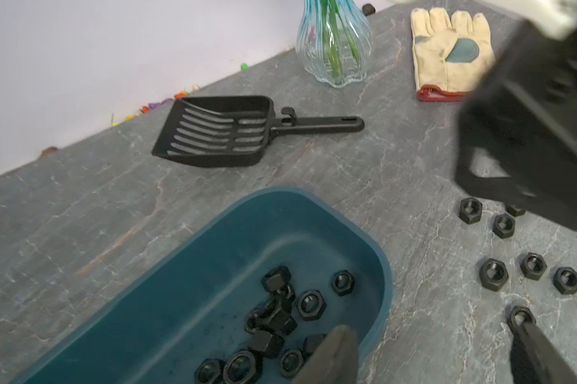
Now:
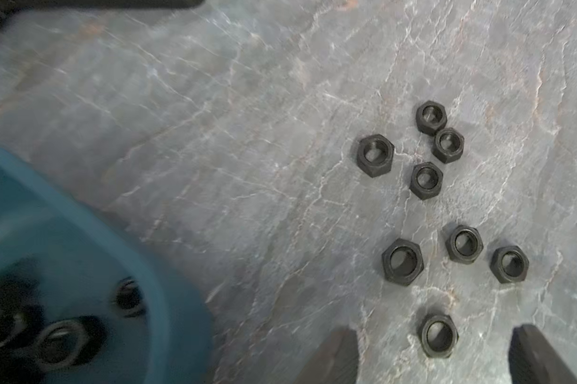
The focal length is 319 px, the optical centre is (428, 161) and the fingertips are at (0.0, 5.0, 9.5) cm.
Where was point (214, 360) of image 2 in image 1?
[385, 325]
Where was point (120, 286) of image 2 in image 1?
[337, 275]
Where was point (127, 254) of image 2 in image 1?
[369, 239]
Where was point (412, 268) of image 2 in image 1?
[500, 278]
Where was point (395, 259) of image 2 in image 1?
[491, 270]
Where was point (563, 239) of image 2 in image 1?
out of view
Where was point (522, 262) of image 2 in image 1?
[575, 278]
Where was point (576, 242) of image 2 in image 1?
out of view
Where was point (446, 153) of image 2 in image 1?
[515, 209]
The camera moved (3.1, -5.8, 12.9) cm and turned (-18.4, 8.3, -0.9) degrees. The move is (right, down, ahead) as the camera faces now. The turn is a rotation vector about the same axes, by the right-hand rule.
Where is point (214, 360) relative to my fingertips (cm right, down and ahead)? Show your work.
Match in image 1: (385, 325)
Lens distortion: small
Without the rotation = (385, 325) rotated by (18.4, -8.3, 0.9) degrees = (342, 212)
Parallax in y = 212 - 360 = -148 px
Pixels from centre = 212 - 161 = 51 px
Depth = (focal length · move down - pixels from centre · move ahead) / parallax = (319 · (-5.8) - 51 · 12.9) / (-148) = (-1850.2 - 657.9) / (-148) = -2508.1 / (-148) = 16.9 cm
Right of the camera ≈ -11.4 cm
Down from the camera ≈ 9.9 cm
From the fingertips = (right, down, depth) - fingertips = (-11.4, 9.9, 16.9) - (0.0, 5.0, 9.5) = (-11.4, 4.9, 7.4) cm
Between the fingers? no
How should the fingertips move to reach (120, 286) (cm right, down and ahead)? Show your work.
Match in image 1: (337, 275)
Lens distortion: small
Without the rotation = (337, 275) rotated by (18.4, -8.3, 0.9) degrees = (290, 169)
Parallax in x = 290 - 120 = 170 px
Pixels from centre = 290 - 428 = -138 px
Depth = (focal length · move right - pixels from centre · move ahead) / parallax = (319 · 3.1 - (-138) · 12.9) / 170 = (988.9 - (-1780.2)) / 170 = 2769.1 / 170 = 16.3 cm
Right of the camera ≈ -15.9 cm
Down from the camera ≈ 6.0 cm
From the fingertips = (right, down, depth) - fingertips = (-15.9, 6.0, 16.3) - (0.0, 5.0, 9.5) = (-15.9, 1.0, 6.8) cm
Between the fingers? no
